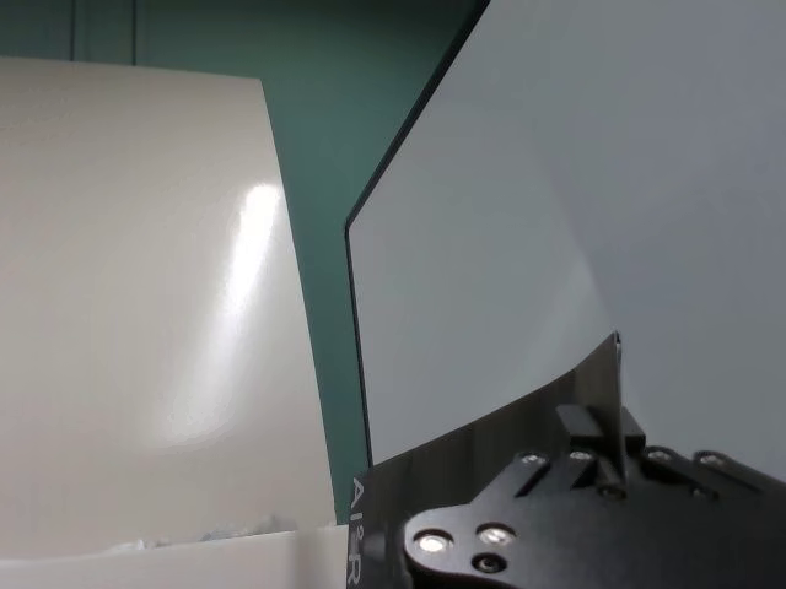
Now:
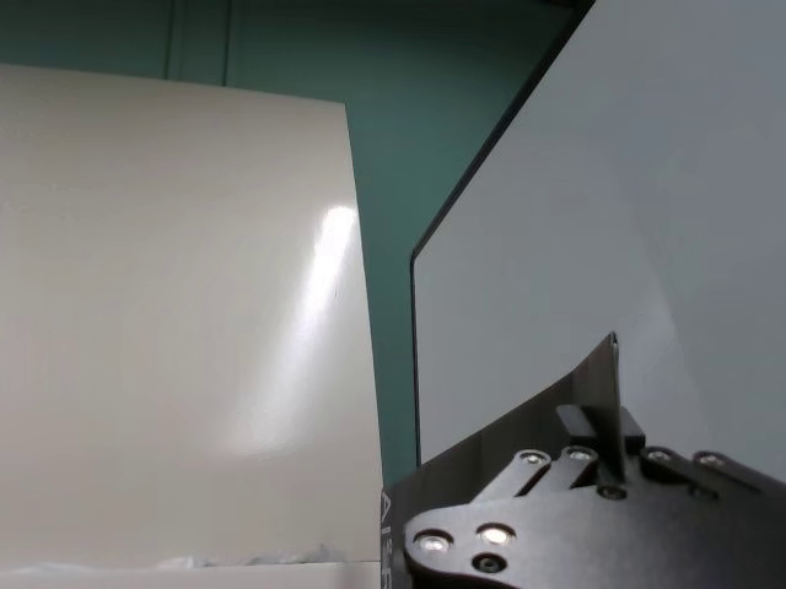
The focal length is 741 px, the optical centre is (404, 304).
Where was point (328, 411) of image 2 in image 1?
[268, 388]
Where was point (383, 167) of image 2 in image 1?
[304, 144]
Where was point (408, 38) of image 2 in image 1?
[320, 14]
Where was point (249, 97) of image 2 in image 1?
[161, 76]
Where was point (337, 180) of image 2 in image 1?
[259, 159]
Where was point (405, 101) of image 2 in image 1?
[322, 77]
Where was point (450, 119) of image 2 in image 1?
[367, 94]
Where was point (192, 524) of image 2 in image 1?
[137, 508]
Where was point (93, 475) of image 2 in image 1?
[30, 467]
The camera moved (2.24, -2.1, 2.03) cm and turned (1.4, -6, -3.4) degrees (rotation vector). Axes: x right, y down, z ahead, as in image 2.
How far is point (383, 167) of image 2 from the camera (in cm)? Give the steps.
Same point in image 1: (304, 144)
Lens distortion: small
With the camera's turn undone = (304, 144) rotated by (-1.4, 6, 3.4) degrees = (391, 161)
Disparity in x = 391 - 383 = 8 px, too small to triangulate
Estimated depth ≈ 186.1 cm
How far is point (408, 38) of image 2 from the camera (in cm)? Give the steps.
Same point in image 1: (320, 14)
Lens distortion: small
With the camera's turn undone = (320, 14) rotated by (-1.4, 6, 3.4) degrees = (415, 34)
Disparity in x = 415 - 408 = 7 px, too small to triangulate
Estimated depth ≈ 212.5 cm
